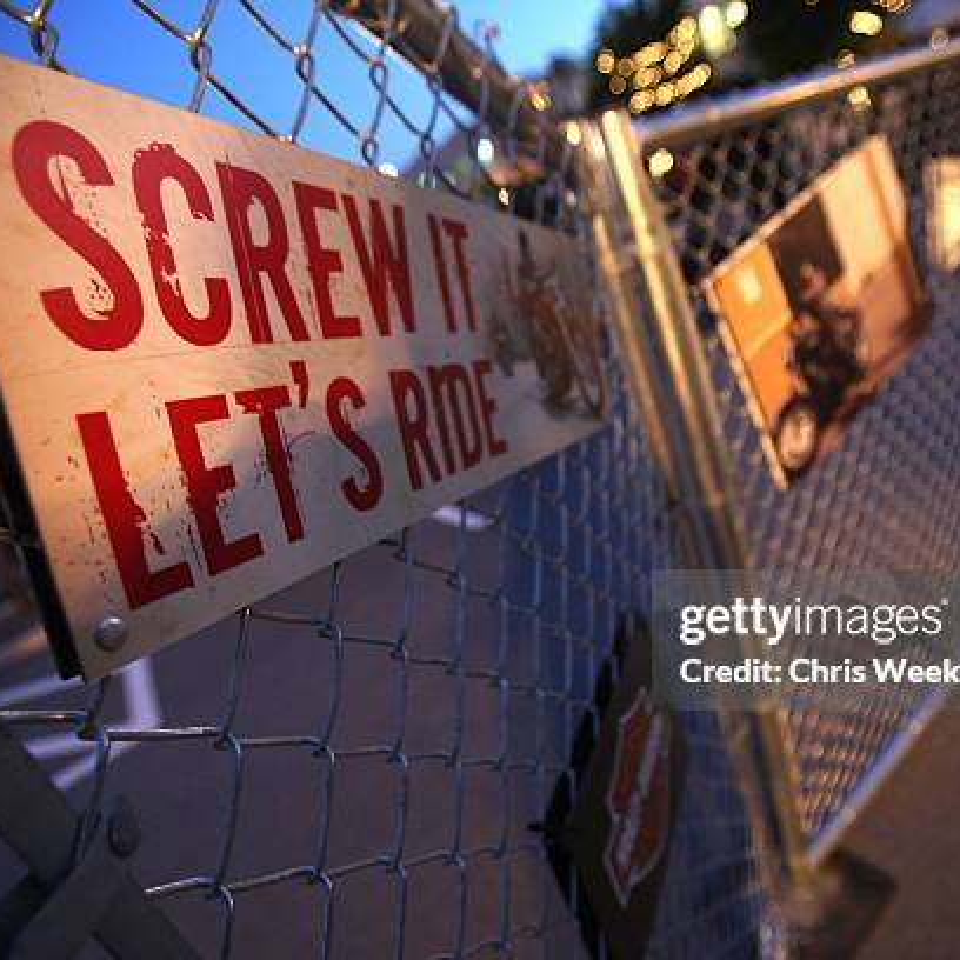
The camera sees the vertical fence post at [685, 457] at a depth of 163.9 cm.
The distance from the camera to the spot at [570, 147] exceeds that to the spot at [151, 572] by 77.1 cm.
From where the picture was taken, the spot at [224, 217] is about 91.5 cm away.
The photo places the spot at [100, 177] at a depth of 82.0 cm.
